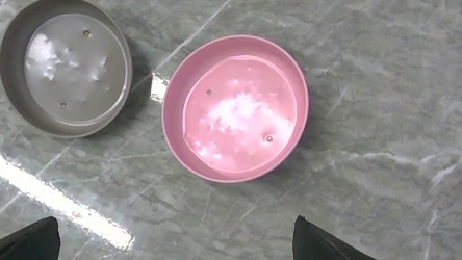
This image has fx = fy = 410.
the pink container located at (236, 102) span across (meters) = 0.111
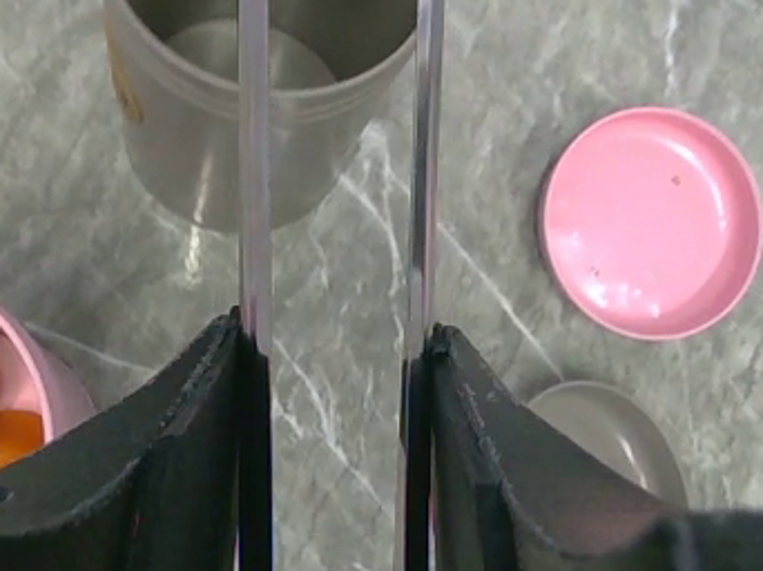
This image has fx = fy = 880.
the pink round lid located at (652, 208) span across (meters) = 0.111
